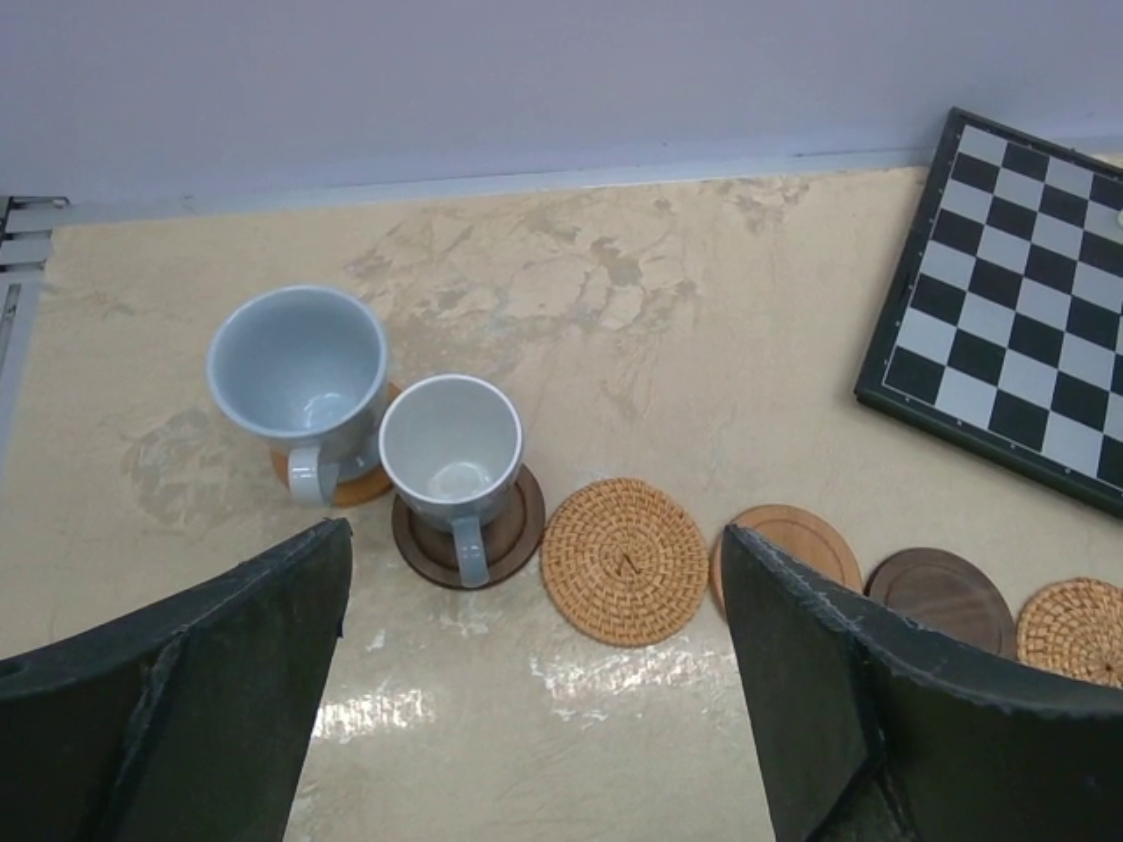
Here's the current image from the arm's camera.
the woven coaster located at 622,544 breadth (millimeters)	96
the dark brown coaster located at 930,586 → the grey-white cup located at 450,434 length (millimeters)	295
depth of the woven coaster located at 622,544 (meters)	0.402
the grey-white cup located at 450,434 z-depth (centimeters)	37.1
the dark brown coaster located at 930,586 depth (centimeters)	40.3
